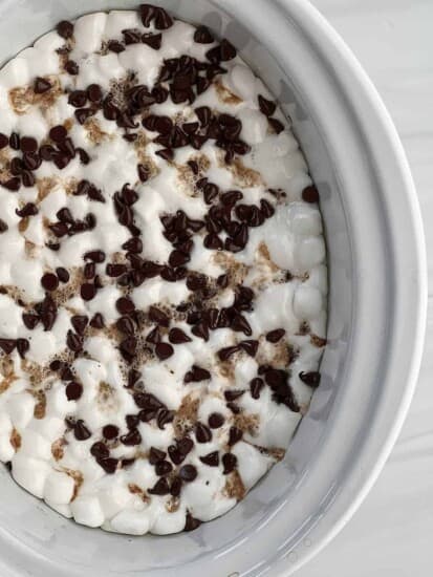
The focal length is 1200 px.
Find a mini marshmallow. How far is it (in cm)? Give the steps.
Pixel: (30, 473)
Edge pixels: (16, 454), (43, 493)
Span in the image = sqrt((43 - 16)^2 + (493 - 454)^2) = 47 px
True span: about 2.1 cm
Depth = focal length * true span / span in the image = 1200 * 2.1 / 47 = 53.6 cm
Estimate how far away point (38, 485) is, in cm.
53.5
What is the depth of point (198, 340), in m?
0.536
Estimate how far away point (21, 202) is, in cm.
52.7
